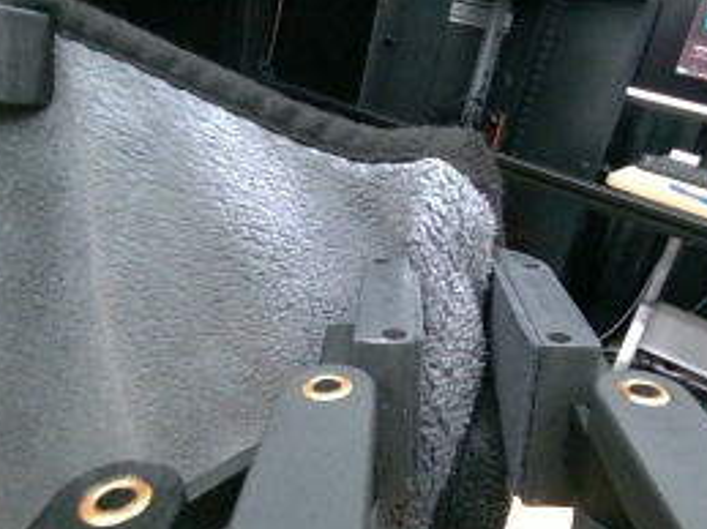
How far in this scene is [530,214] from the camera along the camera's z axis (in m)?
1.752

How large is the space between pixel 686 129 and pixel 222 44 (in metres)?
1.362

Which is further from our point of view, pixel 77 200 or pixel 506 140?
pixel 506 140

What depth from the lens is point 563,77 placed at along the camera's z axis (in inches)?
65.07

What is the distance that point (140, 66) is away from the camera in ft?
0.511

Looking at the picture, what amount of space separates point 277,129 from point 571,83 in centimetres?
166.3

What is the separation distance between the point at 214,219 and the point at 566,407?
0.314 ft

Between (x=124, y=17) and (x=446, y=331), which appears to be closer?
(x=446, y=331)

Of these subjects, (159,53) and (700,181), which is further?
(700,181)

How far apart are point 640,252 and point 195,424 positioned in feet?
6.412

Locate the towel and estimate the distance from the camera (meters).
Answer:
(195, 265), 0.146 meters

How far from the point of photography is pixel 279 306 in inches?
4.50

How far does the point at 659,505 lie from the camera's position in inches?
1.97

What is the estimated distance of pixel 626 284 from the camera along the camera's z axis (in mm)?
1877

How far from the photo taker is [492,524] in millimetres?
86

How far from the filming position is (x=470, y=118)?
2.040m

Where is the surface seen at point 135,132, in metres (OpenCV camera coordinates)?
(-0.054, -0.033, 0.153)

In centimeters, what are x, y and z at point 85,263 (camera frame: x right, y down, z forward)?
(-6.8, 0.0, 15.9)
